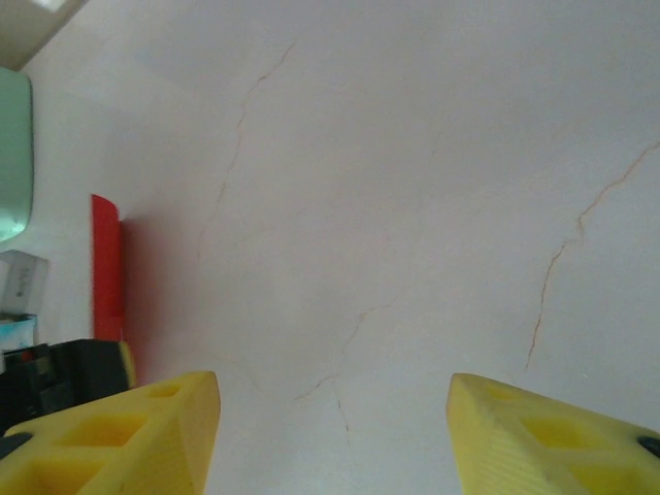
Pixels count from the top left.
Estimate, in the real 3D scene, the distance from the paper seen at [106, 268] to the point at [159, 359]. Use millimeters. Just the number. 98
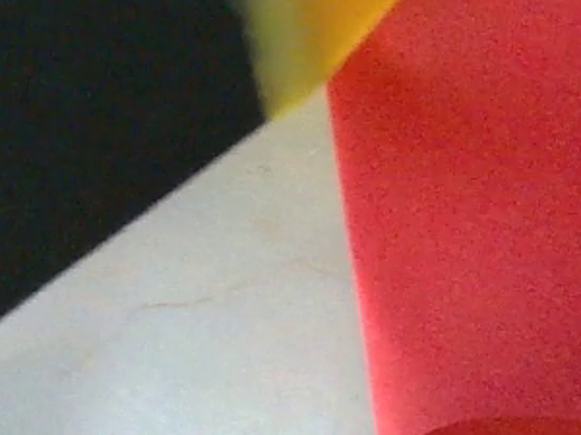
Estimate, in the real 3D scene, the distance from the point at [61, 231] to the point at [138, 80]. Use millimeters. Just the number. 14
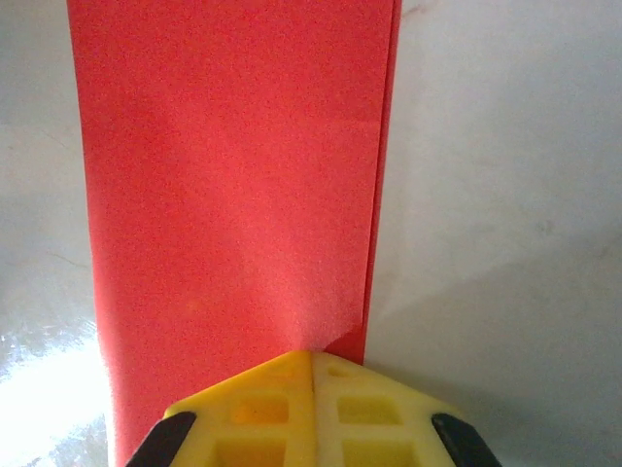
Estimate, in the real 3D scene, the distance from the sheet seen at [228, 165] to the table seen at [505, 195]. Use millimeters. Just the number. 59
